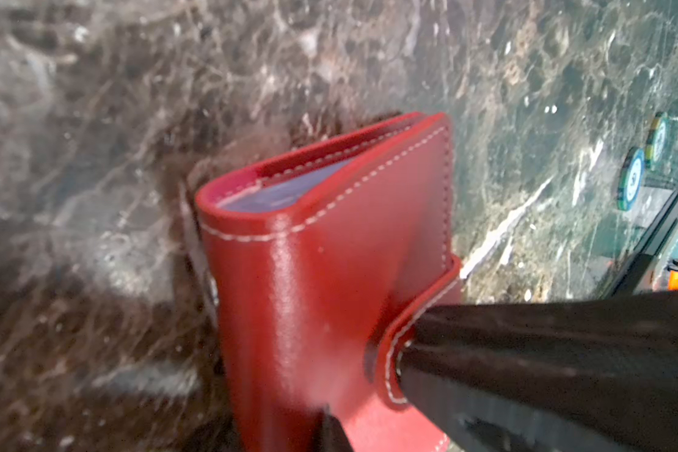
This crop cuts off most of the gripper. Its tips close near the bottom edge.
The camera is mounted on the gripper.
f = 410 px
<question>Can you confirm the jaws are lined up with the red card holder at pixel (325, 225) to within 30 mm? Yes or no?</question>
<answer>No</answer>
